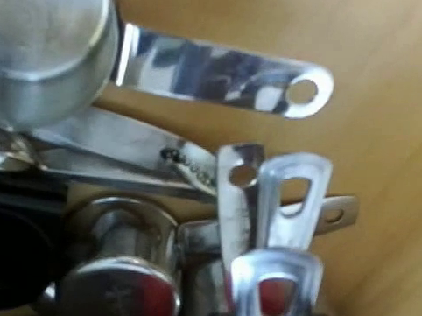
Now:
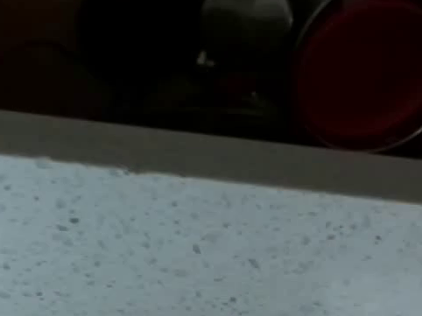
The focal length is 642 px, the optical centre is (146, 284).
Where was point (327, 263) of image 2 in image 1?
out of view
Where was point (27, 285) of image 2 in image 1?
out of view
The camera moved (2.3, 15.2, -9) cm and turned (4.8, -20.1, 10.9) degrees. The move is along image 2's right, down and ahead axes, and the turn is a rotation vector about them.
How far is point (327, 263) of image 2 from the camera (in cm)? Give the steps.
Same point in image 1: out of view, so can't triangulate
Depth by eye ≈ 25.9 cm
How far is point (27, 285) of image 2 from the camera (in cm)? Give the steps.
Same point in image 1: out of view, so can't triangulate
Depth by eye ≈ 27.7 cm
